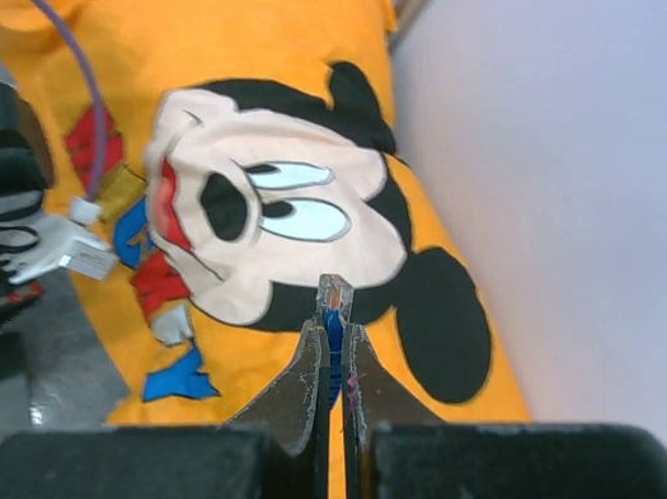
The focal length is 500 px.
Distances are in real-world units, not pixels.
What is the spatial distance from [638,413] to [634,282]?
0.12m

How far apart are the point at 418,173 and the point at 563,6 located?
26.0 cm

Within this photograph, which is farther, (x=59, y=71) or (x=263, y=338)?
(x=59, y=71)

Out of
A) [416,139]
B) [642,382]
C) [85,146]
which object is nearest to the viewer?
[642,382]

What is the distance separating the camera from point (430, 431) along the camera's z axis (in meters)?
0.03

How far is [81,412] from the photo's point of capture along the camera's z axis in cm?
44.1

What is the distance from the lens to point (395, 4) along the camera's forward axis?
0.68 metres

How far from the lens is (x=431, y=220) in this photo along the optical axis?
514 mm

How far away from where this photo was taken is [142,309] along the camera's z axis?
0.47m

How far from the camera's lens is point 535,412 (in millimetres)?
531

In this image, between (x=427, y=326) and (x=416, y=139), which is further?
(x=416, y=139)

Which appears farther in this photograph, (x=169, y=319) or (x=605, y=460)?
(x=169, y=319)

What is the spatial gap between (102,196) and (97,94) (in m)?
0.10

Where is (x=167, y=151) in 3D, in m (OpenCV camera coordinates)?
(-0.147, -0.086, 0.445)

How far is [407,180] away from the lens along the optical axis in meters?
0.52

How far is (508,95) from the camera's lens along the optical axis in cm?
54.9

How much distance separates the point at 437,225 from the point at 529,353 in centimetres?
17.6

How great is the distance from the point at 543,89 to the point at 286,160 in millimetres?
279

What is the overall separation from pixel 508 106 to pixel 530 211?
12.1 cm

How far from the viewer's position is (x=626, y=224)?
44.1cm

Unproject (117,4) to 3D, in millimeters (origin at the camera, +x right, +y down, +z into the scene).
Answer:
(-217, -247, 511)

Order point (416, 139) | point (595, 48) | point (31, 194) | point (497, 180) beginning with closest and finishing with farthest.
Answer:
point (31, 194)
point (595, 48)
point (497, 180)
point (416, 139)

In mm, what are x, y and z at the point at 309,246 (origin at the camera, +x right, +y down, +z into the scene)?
(-20, -2, 430)
